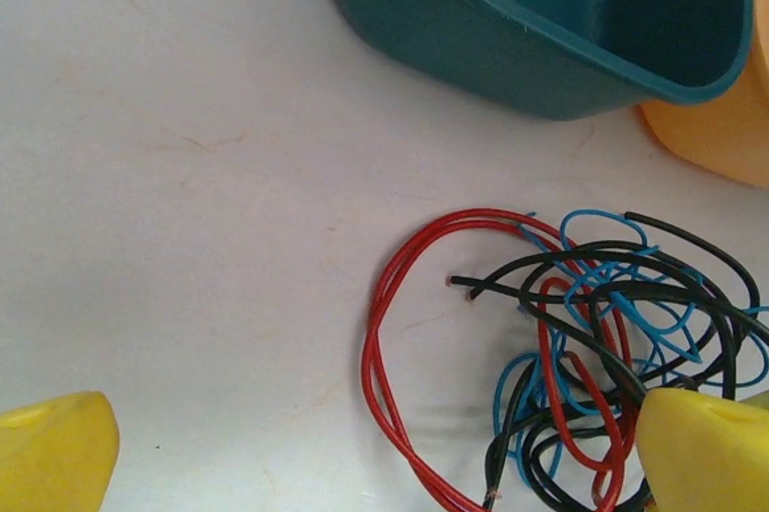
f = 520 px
- Which is it in the photo: is the yellow bin at pixel (735,134) to the left or to the right of the dark teal bin at pixel (618,4)?
Options: left | right
- right
- Would the fingertips overshoot the dark teal bin at pixel (618,4) if the gripper advanced 0.3 m?
Options: Yes | No
- Yes
- In the photo, which way is toward the dark teal bin at pixel (618,4) for the gripper, vertically speaking?
Options: down | up
- up
